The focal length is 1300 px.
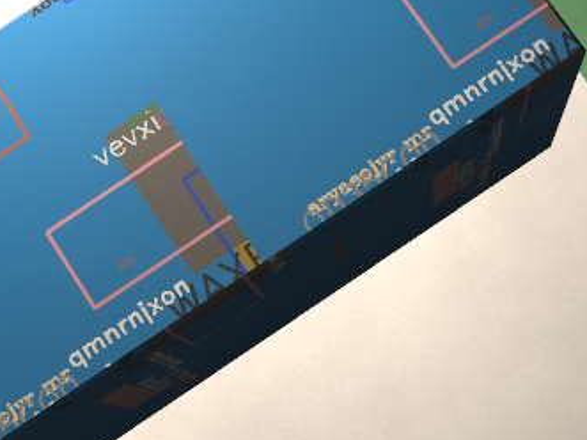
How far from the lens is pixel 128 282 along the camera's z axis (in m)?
0.23

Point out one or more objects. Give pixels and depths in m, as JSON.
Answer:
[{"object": "box", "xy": [188, 146], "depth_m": 0.230}]

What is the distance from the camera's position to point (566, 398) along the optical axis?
11.17 inches

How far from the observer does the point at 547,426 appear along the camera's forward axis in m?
0.28

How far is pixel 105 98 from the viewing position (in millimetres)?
233

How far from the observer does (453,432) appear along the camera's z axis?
285mm

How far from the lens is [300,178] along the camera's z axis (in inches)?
8.94

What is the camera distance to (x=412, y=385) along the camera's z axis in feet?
0.94

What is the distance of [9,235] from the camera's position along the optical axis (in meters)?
0.23
